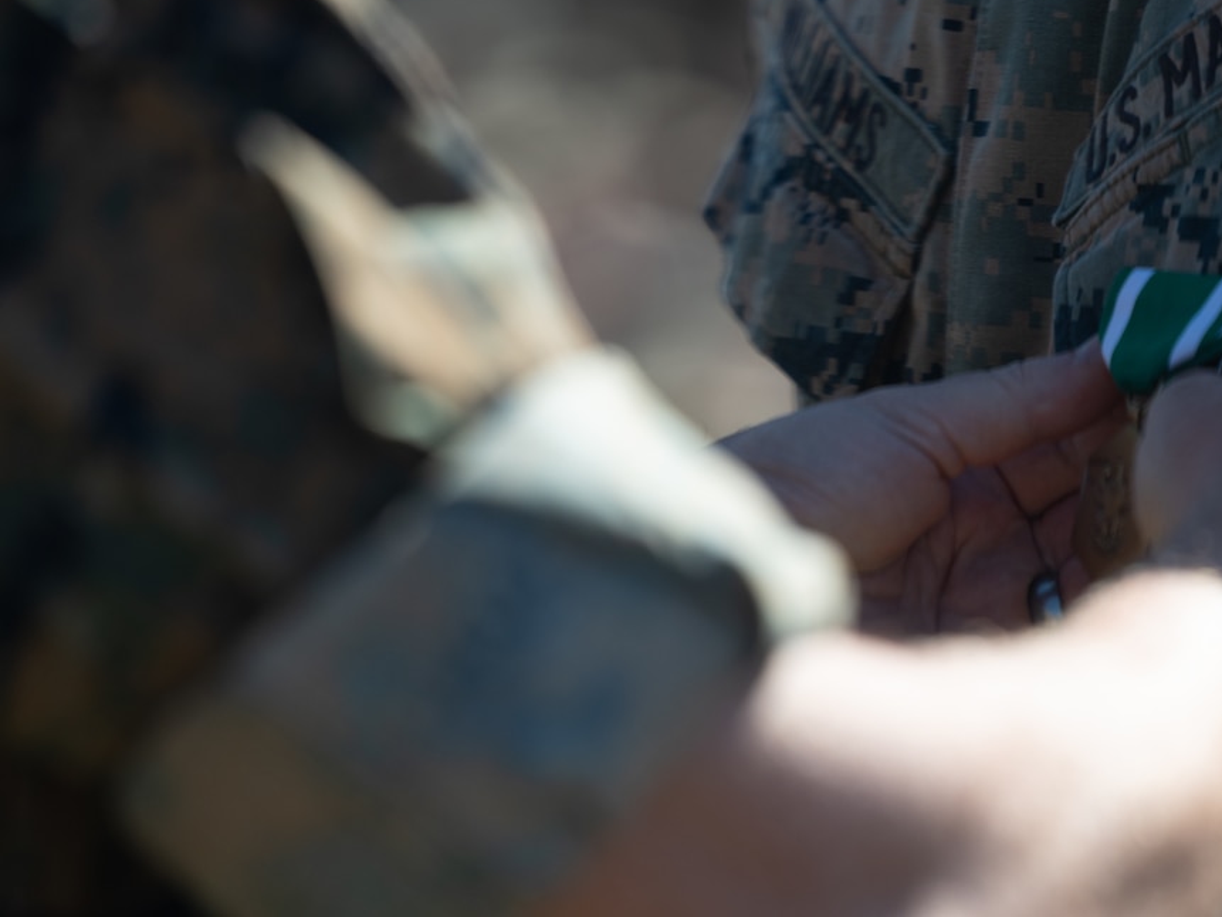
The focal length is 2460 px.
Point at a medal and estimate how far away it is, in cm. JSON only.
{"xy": [1138, 368], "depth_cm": 63.2}
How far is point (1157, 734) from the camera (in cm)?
47.5
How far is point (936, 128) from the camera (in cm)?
73.3
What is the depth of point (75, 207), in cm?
44.2
